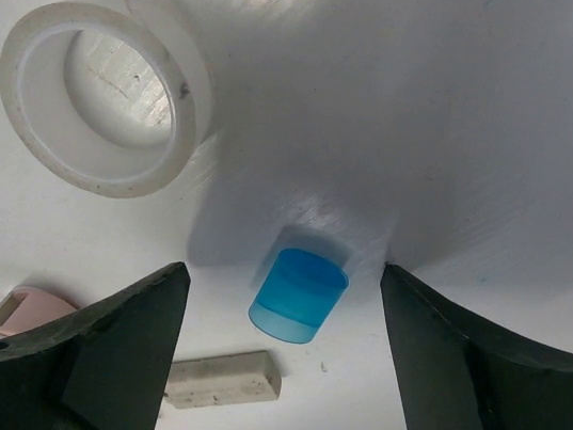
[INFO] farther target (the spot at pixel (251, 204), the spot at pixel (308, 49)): The spot at pixel (251, 204)
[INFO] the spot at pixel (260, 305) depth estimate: 15 cm
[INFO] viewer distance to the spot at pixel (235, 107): 12 cm
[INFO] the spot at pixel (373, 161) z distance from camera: 12 cm
